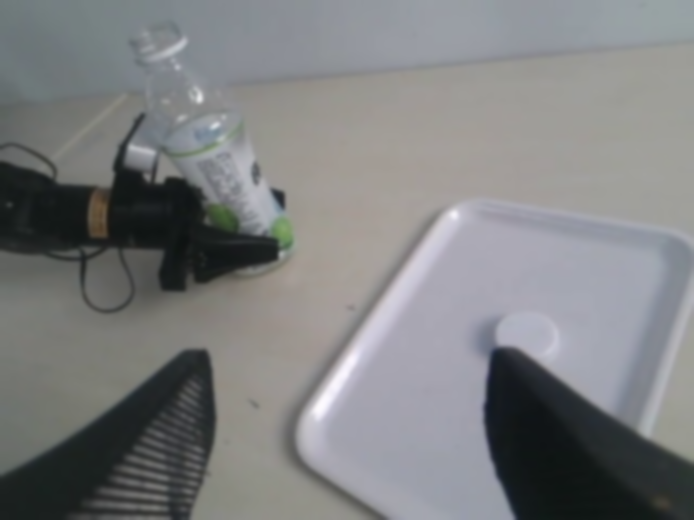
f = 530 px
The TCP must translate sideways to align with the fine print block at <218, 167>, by 10 centimeters left.
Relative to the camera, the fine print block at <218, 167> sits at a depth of 41 centimeters.
